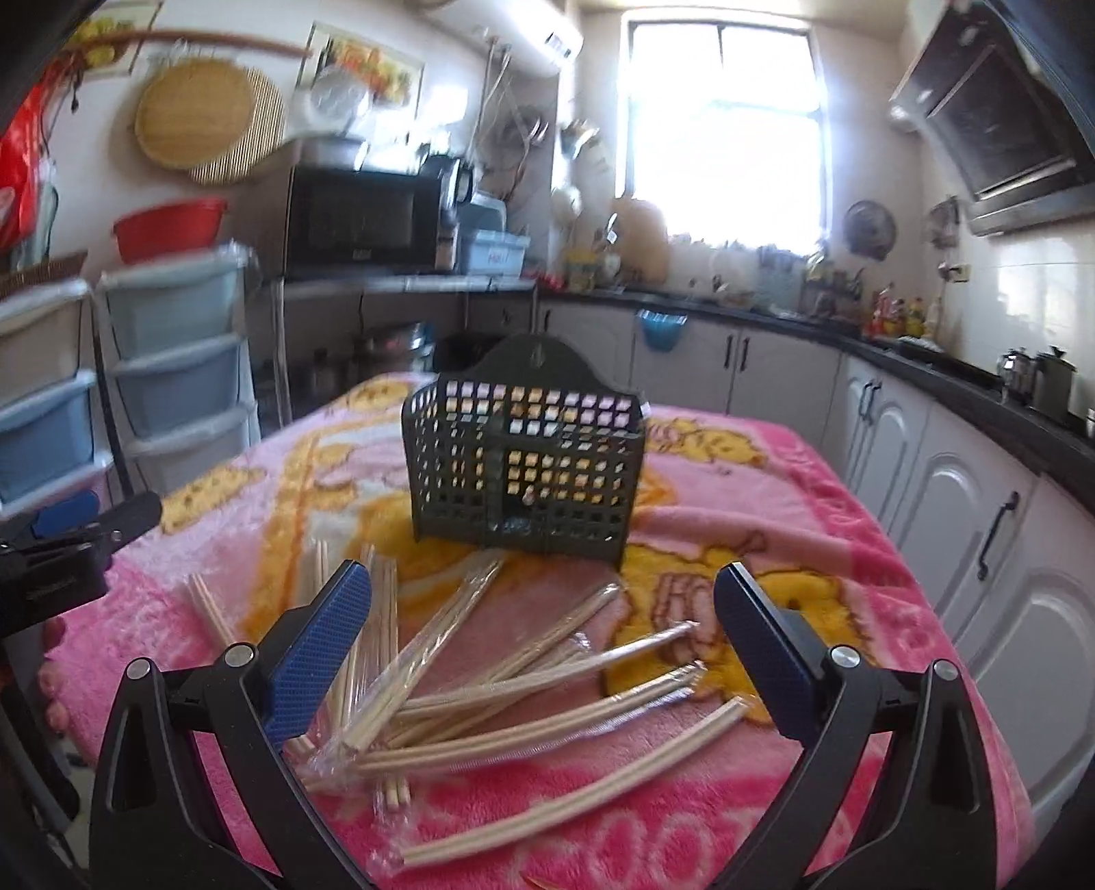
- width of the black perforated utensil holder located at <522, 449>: 172 mm.
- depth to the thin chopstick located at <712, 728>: 174 mm.
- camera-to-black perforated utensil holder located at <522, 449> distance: 292 mm.
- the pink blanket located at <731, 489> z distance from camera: 444 mm.
